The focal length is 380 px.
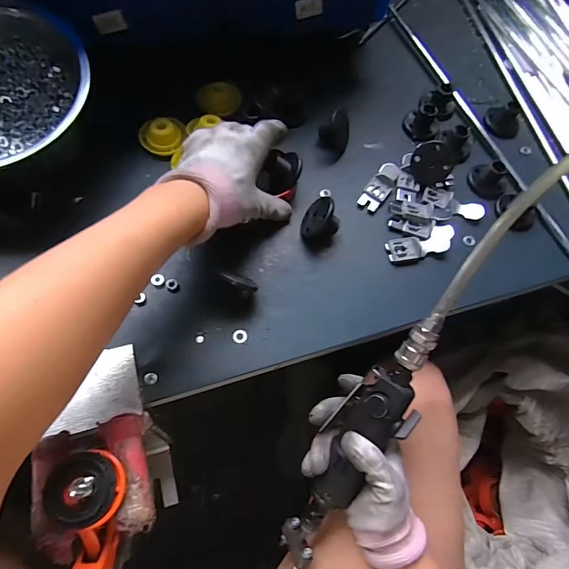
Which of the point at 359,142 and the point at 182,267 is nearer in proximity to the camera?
the point at 182,267

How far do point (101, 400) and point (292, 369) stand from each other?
1.745ft

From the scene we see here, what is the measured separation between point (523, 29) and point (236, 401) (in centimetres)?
78.5

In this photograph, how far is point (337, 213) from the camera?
40.4cm

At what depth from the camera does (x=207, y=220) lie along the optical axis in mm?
289

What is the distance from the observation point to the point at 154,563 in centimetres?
64.0

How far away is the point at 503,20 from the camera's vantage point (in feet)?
1.852

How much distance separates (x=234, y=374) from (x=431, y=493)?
22.6 cm

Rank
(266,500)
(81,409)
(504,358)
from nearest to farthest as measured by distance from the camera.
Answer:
(81,409), (504,358), (266,500)

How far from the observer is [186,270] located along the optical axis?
355 millimetres

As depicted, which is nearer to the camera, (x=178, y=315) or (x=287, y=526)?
(x=178, y=315)

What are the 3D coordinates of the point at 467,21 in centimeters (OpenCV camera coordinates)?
(26.3, -37.6, 56.1)

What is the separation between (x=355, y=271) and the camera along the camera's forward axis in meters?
0.375

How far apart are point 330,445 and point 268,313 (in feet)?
0.436

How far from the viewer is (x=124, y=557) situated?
0.898ft

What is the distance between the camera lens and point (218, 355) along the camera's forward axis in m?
0.326

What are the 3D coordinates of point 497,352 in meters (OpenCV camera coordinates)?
(0.308, 0.099, 0.548)

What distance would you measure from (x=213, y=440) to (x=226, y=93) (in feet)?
2.052

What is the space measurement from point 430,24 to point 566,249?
373 millimetres

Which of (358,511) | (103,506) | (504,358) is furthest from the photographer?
(504,358)

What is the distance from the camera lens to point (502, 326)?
2.018 feet

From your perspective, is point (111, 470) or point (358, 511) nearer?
point (111, 470)

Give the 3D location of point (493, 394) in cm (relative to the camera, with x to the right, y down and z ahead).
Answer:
(30.3, 16.0, 54.6)
